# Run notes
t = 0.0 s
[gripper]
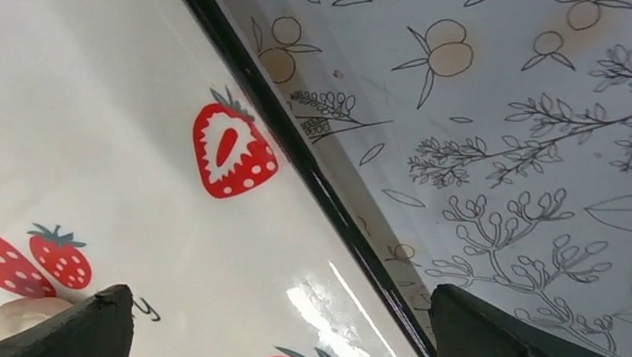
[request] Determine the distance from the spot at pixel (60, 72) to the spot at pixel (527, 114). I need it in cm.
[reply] About 14.2cm.
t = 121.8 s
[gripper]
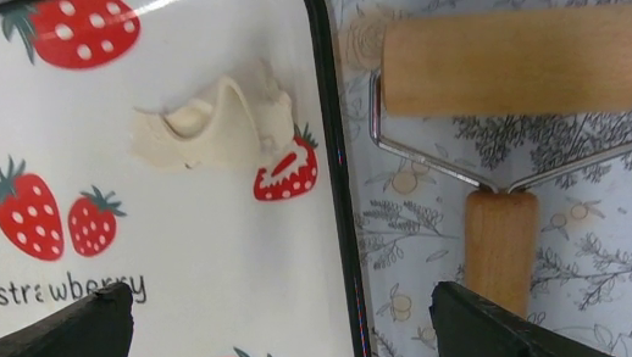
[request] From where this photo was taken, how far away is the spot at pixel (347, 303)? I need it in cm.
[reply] About 26.2cm.
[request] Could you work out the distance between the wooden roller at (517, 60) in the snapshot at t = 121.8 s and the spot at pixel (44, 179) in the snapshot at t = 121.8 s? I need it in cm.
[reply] About 25.3cm.
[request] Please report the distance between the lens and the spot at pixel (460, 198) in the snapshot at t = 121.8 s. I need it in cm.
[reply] About 25.0cm.
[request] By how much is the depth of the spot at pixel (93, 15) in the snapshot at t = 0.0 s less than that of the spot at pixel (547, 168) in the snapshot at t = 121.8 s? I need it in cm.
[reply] 8.6cm.
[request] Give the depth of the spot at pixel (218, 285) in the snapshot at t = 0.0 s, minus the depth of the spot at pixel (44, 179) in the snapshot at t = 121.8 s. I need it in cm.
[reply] -8.2cm.
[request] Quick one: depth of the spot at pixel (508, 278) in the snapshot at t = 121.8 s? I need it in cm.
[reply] About 21.8cm.
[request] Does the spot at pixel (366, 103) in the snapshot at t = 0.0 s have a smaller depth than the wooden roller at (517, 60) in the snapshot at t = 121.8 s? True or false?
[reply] True.
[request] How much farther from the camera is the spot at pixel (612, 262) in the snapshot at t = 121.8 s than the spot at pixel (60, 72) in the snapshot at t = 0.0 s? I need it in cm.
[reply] 6.7cm.
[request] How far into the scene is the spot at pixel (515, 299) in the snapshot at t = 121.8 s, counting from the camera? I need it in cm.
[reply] About 22.0cm.
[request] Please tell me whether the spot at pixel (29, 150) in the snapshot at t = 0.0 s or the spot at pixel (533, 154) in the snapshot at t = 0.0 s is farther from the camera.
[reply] The spot at pixel (29, 150) in the snapshot at t = 0.0 s.
